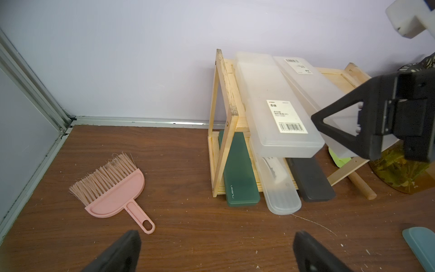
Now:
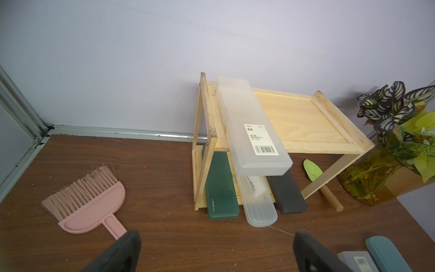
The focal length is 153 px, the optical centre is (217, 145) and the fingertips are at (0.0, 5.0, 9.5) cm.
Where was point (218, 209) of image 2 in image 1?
[237, 195]
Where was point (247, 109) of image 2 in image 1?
[270, 84]
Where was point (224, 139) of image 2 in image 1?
[244, 118]
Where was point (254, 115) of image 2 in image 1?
[279, 91]
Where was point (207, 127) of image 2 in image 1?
[227, 105]
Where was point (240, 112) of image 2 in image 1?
[262, 87]
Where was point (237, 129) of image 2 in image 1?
[258, 105]
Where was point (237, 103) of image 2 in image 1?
[258, 78]
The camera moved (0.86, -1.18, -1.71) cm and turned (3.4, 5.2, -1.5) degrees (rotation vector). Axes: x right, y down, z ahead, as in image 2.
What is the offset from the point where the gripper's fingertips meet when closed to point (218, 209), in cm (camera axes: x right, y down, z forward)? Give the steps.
In image 1: (237, 195)
Lens distortion: small
With the camera's turn undone = (237, 195) rotated by (-3.4, -5.2, 1.5) degrees = (222, 205)
Shift in x = 222 - 218 = 4 px, too small to triangulate
Estimated depth ≈ 33.4 cm
Right of the camera ≈ 0.2 cm
Down from the camera ≈ 13.1 cm
Offset = (right, down, depth) - fingertips = (0.2, 13.1, 33.4) - (0.0, 5.0, 9.5) = (0.2, 8.1, 23.9) cm
Between the fingers? no
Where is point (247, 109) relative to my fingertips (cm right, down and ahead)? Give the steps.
In image 1: (270, 84)
Lens distortion: small, but non-square pixels can throw off triangulation
Estimated depth ≈ 24.1 cm
Right of the camera ≈ 4.8 cm
Down from the camera ≈ -5.3 cm
Offset = (right, down, depth) - fingertips = (4.8, -5.3, 24.1) - (0.0, 5.0, 9.5) = (4.8, -10.3, 14.6) cm
Between the fingers? no
